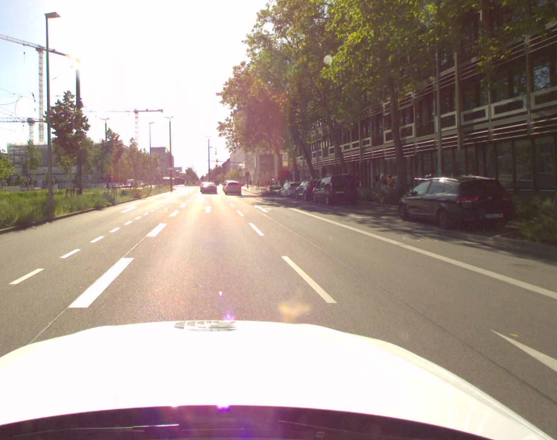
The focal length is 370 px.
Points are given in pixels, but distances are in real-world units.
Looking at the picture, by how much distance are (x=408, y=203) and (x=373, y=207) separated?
229 inches

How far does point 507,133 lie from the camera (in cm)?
2412

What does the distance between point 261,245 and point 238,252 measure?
35.7 inches

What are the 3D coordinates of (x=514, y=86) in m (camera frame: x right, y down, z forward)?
(12.84, -7.57, 23.60)

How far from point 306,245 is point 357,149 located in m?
34.6

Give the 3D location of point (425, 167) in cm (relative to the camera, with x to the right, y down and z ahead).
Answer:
(1115, -427, 3245)

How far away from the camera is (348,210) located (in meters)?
19.1

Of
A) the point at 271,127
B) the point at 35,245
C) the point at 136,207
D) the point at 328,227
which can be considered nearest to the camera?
the point at 35,245

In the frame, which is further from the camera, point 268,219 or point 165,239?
point 268,219

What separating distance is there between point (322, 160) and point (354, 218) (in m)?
38.3

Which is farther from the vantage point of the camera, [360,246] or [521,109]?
[521,109]

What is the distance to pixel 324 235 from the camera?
428 inches

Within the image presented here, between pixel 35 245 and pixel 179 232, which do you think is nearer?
pixel 35 245

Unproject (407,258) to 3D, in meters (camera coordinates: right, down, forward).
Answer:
(2.31, 0.68, 7.86)

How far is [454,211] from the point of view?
1253 cm

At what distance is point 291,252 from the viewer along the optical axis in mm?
8142

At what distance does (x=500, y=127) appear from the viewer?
22967 mm

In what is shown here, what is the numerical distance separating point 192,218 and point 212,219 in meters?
1.02

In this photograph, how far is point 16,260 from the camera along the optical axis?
20.8 feet

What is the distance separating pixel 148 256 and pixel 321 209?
13.5 m

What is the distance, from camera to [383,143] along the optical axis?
1413 inches

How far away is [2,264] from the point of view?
5919 millimetres

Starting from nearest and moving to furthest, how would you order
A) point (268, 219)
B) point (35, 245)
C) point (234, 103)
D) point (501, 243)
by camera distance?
point (35, 245) → point (501, 243) → point (268, 219) → point (234, 103)
